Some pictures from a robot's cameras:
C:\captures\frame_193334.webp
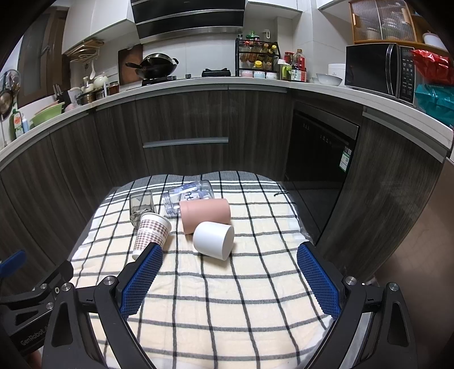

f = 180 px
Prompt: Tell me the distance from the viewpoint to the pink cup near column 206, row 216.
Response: roughly 353 millimetres

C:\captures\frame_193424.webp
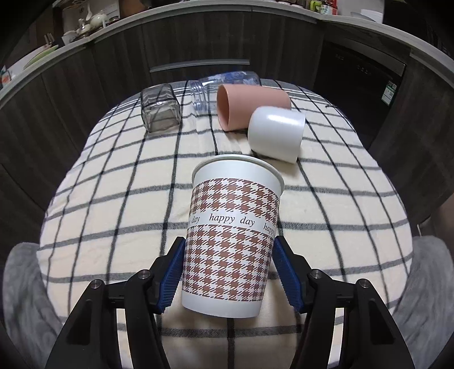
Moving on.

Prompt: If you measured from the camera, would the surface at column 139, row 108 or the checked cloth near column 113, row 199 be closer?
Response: the checked cloth near column 113, row 199

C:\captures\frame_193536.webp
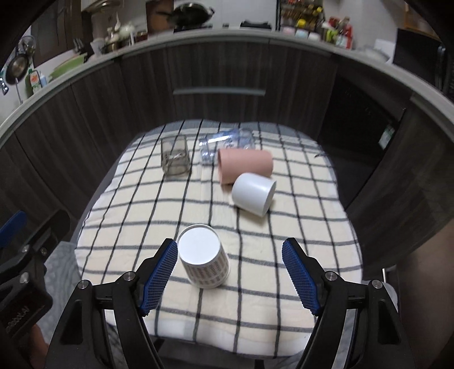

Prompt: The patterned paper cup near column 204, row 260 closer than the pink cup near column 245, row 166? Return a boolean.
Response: true

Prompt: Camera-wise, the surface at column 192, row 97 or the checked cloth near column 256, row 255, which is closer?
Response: the checked cloth near column 256, row 255

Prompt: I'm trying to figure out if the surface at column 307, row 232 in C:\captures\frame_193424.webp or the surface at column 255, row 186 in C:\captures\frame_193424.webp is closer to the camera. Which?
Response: the surface at column 255, row 186 in C:\captures\frame_193424.webp

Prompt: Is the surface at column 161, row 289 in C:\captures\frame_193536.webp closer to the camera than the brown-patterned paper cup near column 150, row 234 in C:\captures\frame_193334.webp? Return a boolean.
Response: true

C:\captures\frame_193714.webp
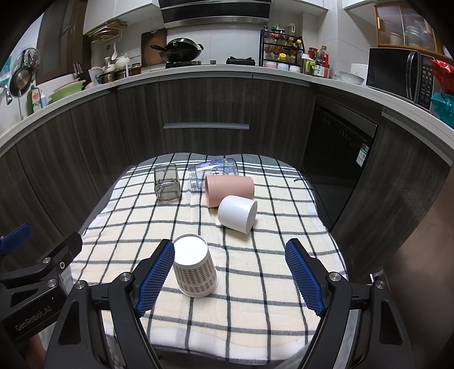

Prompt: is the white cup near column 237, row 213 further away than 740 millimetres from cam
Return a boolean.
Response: false

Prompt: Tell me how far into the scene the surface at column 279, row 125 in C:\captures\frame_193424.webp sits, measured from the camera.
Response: roughly 178 millimetres

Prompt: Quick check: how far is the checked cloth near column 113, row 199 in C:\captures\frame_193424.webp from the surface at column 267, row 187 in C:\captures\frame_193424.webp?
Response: roughly 188 millimetres

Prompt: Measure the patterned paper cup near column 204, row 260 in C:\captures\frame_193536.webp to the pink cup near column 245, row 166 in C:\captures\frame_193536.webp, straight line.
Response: roughly 199 millimetres

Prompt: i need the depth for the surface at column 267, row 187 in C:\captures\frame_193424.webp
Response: roughly 104 millimetres

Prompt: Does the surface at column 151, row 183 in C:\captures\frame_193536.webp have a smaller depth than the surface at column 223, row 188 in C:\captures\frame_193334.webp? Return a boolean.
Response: true

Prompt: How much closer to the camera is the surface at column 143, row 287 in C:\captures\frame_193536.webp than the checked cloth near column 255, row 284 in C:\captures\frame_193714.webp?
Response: 199 millimetres

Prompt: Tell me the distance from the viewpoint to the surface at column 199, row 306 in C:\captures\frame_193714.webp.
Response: roughly 231 millimetres

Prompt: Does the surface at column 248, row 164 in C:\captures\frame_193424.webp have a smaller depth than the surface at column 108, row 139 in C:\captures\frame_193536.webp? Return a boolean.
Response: true

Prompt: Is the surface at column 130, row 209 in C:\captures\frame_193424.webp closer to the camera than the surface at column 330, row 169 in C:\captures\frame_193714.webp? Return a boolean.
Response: true

